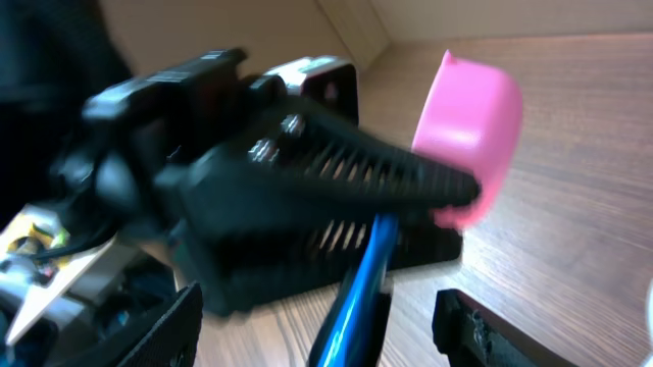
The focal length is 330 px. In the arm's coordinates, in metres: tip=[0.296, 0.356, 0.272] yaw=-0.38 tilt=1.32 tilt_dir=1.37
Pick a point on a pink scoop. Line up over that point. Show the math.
Pink scoop: at (470, 120)
Spot straight below the gripper: (340, 316)
Offset right in the picture ≈ 0.058 m
Offset up in the picture ≈ 0.051 m
Picture right, in the arm's axes = (cos(yaw), sin(yaw)) = (cos(-0.38), sin(-0.38)) = (0.929, -0.371)
Picture up, in the arm's axes = (-sin(yaw), cos(yaw)) = (0.371, 0.929)
Move = offset right × picture right + offset up × picture up = 0.058 × (0.929, -0.371) + 0.051 × (0.371, 0.929) = (0.073, 0.026) m
Target = tip + move = (0.296, 0.356) + (0.073, 0.026) = (0.369, 0.382) m
Distance to move = √(0.073² + 0.026²) = 0.077 m
Already lined up (within 0.02 m)? 0.077 ≥ 0.02, so no
